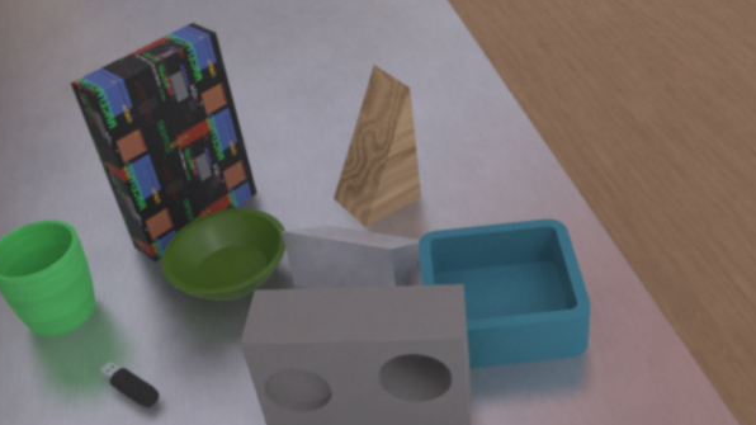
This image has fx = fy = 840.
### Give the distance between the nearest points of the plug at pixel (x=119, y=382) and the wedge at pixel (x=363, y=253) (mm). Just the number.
118

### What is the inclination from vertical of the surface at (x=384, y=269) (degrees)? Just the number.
0

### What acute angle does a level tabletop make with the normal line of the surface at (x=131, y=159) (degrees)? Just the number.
0

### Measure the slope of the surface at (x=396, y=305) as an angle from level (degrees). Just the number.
0

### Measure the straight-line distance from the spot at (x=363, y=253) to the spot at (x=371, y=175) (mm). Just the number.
96

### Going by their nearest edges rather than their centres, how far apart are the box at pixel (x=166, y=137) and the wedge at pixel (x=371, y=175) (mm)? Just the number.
65

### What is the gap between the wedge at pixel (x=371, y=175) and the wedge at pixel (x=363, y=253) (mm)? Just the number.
4

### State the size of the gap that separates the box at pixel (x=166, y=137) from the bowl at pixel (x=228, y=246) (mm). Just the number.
15

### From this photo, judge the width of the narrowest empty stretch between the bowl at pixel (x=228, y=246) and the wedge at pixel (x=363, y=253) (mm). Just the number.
4

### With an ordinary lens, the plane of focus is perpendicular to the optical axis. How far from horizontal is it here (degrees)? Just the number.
50

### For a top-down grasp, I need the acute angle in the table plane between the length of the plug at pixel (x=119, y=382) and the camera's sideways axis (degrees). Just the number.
38

